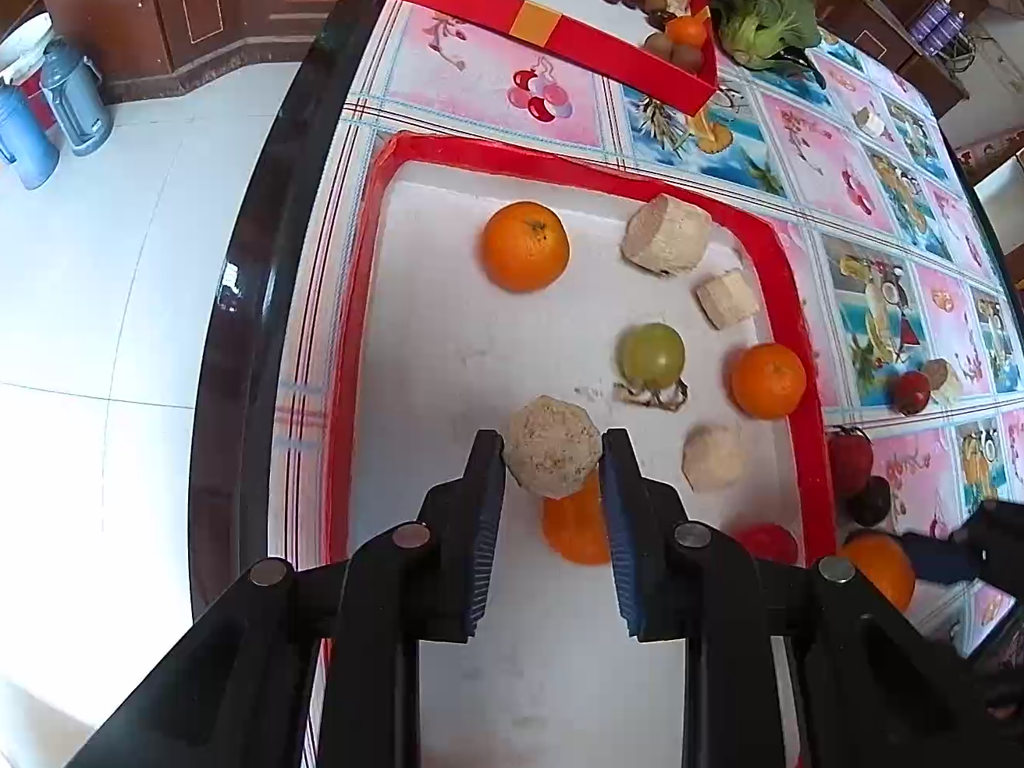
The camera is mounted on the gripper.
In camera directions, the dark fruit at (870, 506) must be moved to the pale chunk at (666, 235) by 12.2 centimetres left, 13.9 centimetres up and 0.2 centimetres forward.
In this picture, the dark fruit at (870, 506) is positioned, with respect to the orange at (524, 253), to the right.
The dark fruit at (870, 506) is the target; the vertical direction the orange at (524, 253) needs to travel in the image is down.
